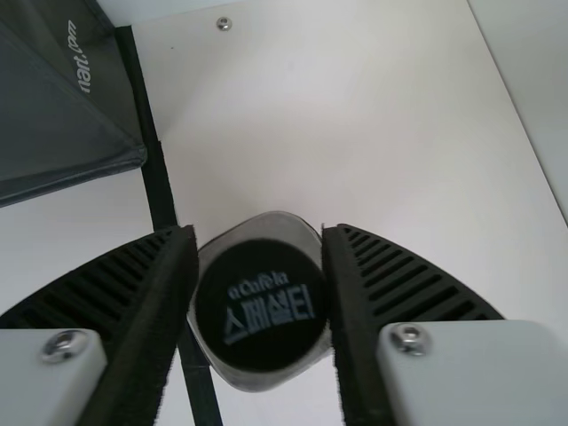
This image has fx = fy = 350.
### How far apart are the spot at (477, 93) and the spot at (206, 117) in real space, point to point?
About 23.6 cm, straight-line.

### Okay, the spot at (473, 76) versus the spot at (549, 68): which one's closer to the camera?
Looks like the spot at (549, 68).

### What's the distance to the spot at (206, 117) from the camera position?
28.8 cm, roughly.

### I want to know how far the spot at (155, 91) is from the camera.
29.1 cm.

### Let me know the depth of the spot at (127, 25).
About 30.3 cm from the camera.

